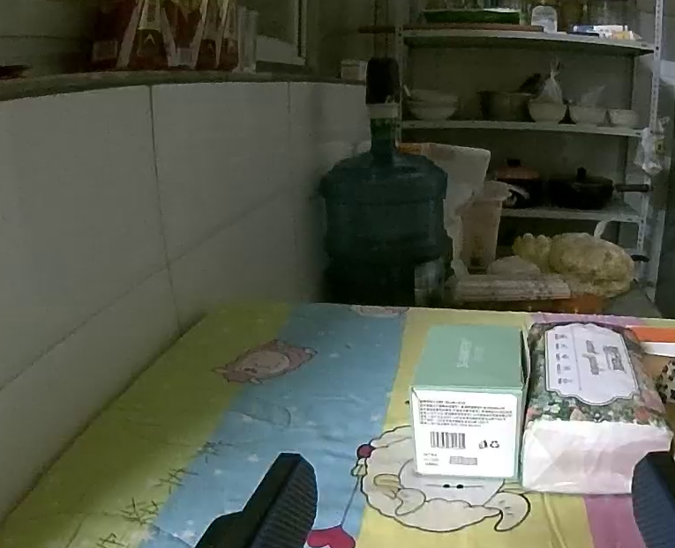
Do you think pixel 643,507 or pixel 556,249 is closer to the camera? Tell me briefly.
Pretty sure it's pixel 643,507.
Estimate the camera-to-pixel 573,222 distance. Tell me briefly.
About 205.4 centimeters.
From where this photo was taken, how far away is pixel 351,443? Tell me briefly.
36.2 centimeters or so.
